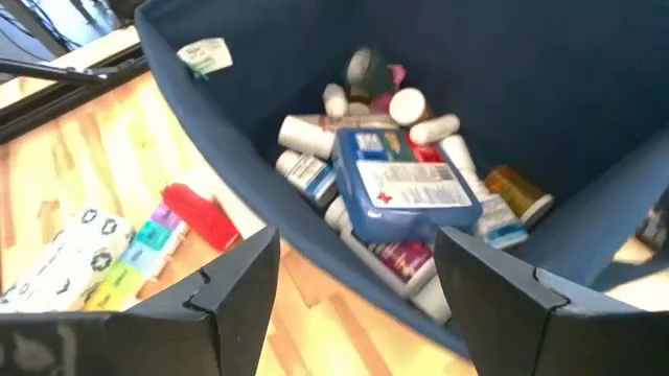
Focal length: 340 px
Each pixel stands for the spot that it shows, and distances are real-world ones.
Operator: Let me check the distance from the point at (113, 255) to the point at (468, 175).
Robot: ~46.2 cm
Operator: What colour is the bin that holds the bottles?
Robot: The bin is dark blue.
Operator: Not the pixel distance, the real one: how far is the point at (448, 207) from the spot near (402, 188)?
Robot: ~5.0 cm
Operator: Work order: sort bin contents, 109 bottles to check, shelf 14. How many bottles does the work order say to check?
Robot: 109 bottles
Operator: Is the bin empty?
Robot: No, it isn't.
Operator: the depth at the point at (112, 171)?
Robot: ~55.7 cm
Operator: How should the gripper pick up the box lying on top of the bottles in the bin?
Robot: Grip it gently by its sides and lift it straight up so the bottles around it aren't knocked about.
